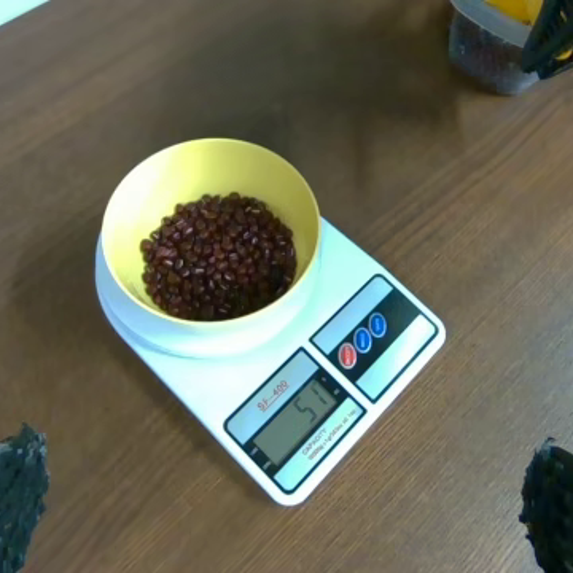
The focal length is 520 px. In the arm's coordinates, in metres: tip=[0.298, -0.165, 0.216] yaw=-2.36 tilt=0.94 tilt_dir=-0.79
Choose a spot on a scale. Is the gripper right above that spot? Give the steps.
Scale: at (287, 400)
Spot straight below the gripper: (292, 528)
Error right in the picture ≈ -0.003 m
Error up in the picture ≈ 0.068 m
Picture right, in the arm's axes = (cos(yaw), sin(yaw)) = (cos(-2.36), sin(-2.36)) = (-0.710, -0.704)
Picture up, in the arm's axes = (-sin(yaw), cos(yaw)) = (0.704, -0.710)
Move = error right × picture right + error up × picture up = -0.003 × (-0.710, -0.704) + 0.068 × (0.704, -0.710) = (0.050, -0.046) m
Target = tip + move = (0.298, -0.165) + (0.050, -0.046) = (0.348, -0.211) m
Length of the move = √(0.050² + (-0.046)²) = 0.068 m
Lined up (within 0.02 m)? 0.068 ≥ 0.02, so no
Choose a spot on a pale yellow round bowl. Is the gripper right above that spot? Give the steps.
Pale yellow round bowl: at (199, 167)
Spot straight below the gripper: (292, 528)
Error right in the picture ≈ -0.058 m
Error up in the picture ≈ 0.198 m
Picture right, in the arm's axes = (cos(yaw), sin(yaw)) = (cos(-2.36), sin(-2.36)) = (-0.710, -0.704)
Picture up, in the arm's axes = (-sin(yaw), cos(yaw)) = (0.704, -0.710)
Move = error right × picture right + error up × picture up = -0.058 × (-0.710, -0.704) + 0.198 × (0.704, -0.710) = (0.181, -0.100) m
Target = tip + move = (0.298, -0.165) + (0.181, -0.100) = (0.479, -0.265) m
Length of the move = √(0.181² + (-0.100)²) = 0.207 m
Lined up (within 0.02 m)? 0.207 ≥ 0.02, so no
